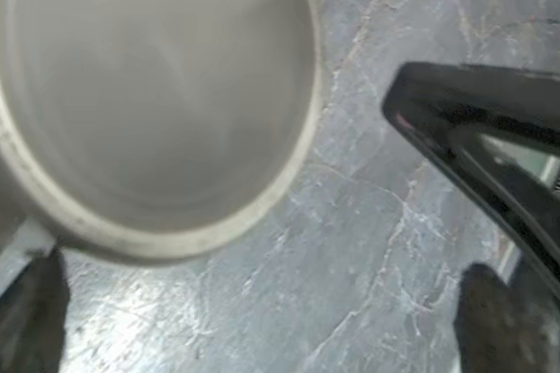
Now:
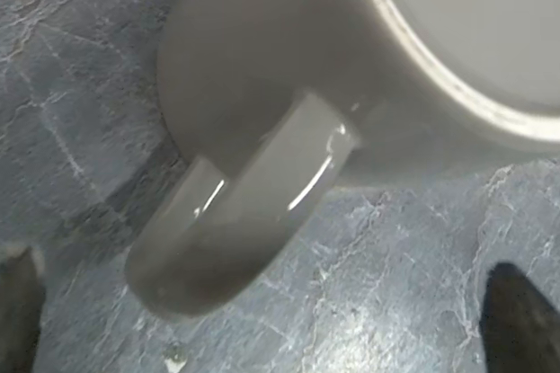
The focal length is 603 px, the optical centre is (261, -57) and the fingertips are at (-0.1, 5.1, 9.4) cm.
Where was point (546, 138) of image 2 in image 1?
[173, 254]
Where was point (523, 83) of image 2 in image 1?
[167, 193]
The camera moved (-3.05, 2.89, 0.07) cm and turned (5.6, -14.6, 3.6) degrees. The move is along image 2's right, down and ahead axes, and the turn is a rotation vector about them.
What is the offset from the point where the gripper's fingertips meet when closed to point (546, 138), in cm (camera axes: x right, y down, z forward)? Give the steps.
In image 1: (173, 254)
Lens distortion: small
Without the rotation = (173, 254) rotated by (-5.6, 14.6, -3.6) degrees = (350, 333)
Disparity in x = 350 − 546 = -196 px
Pixels from centre = 350 − 261 = 89 px
Depth = (focal length × move right − pixels from centre × move ahead) ÷ disparity = (603 × (-3.05) − 89 × 0.07) ÷ (-196) = (-1839.15 − 6.23) ÷ (-196) = -1845.38 ÷ (-196) = 9.4 cm
Right of the camera ≈ 4.4 cm
Down from the camera ≈ 2.9 cm
From the fingertips = (right, down, depth) − fingertips = (4.4, 2.9, 9.4) − (-0.1, 5.1, 9.4) = (4.5, -2.2, 0.0) cm
Would closing now pinch that exact spot? no
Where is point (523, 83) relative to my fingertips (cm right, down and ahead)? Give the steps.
In image 1: (167, 193)
Lens distortion: small
Without the rotation = (167, 193) rotated by (-5.6, 14.6, -3.6) degrees = (339, 265)
Disparity in x = 339 − 523 = -184 px
Pixels from centre = 339 − 261 = 78 px
Depth = (focal length × move right − pixels from centre × move ahead) ÷ disparity = (603 × (-3.05) − 78 × 0.07) ÷ (-184) = (-1839.15 − 5.46) ÷ (-184) = -1844.61 ÷ (-184) = 10.0 cm
Right of the camera = (x − centre x) × depth ÷ focal length = (523 − 261) × 10.0 ÷ 603 = 4.3 cm
Down from the camera = (y − centre y) × depth ÷ focal length = (83 − (-57)) × 10.0 ÷ 603 = 2.3 cm
From the fingertips = (right, down, depth) − fingertips = (4.3, 2.3, 10.0) − (-0.1, 5.1, 9.4) = (4.4, -2.8, 0.6) cm
Would closing now pinch that exact spot? no
